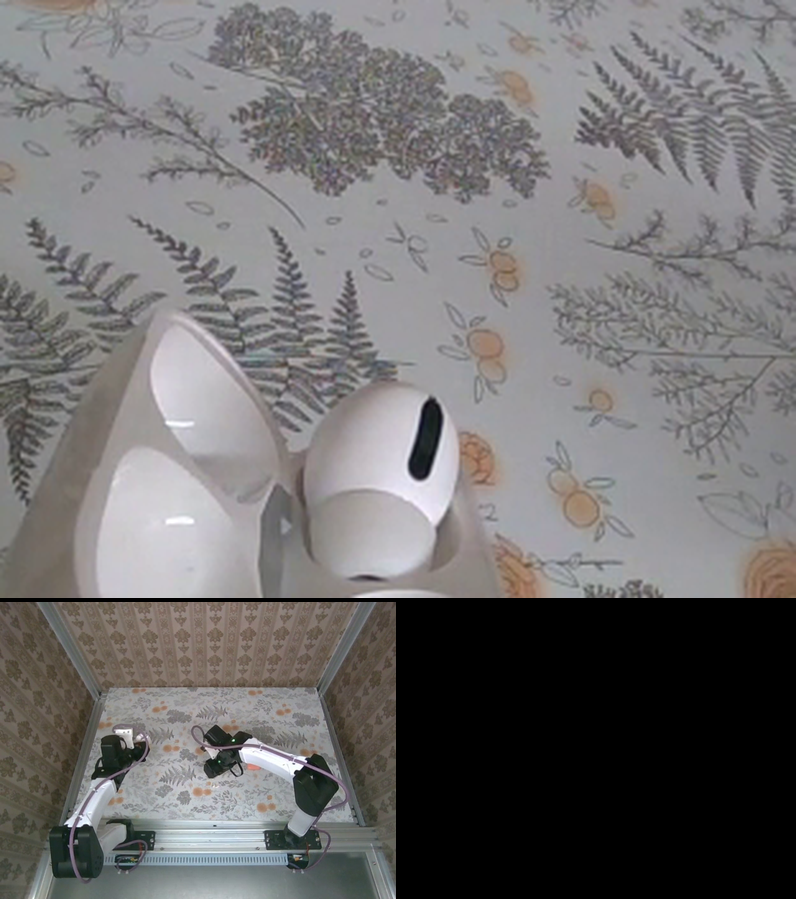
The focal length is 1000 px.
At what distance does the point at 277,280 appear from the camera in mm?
309

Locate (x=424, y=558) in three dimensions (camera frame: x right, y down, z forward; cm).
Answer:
(0.2, 2.4, 8.9)

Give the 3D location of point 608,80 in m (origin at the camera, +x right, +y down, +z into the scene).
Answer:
(0.089, -0.092, 0.434)

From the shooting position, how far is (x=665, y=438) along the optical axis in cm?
32.8

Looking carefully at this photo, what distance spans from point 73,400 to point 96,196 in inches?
2.84

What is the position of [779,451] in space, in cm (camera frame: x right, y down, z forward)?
(13.3, 5.3, 34.4)

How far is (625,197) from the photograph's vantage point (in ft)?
1.290

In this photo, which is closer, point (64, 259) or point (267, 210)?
point (64, 259)

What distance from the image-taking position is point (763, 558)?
31.4 cm

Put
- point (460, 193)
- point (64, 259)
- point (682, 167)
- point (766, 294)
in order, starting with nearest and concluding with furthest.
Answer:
1. point (64, 259)
2. point (460, 193)
3. point (766, 294)
4. point (682, 167)

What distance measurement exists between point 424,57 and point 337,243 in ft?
0.357

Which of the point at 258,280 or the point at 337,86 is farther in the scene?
the point at 337,86

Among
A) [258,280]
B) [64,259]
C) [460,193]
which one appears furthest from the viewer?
[460,193]

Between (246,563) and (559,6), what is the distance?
413mm

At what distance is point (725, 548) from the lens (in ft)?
1.018

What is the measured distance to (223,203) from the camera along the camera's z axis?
320 mm

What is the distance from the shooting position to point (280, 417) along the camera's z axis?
0.280 meters

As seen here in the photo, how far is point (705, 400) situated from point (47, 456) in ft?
0.717

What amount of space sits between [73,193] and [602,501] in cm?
18.7

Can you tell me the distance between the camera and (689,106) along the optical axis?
446 mm

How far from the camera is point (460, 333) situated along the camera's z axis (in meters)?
0.323

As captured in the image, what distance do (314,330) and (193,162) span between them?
7.1 cm

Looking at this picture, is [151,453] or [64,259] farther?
[64,259]
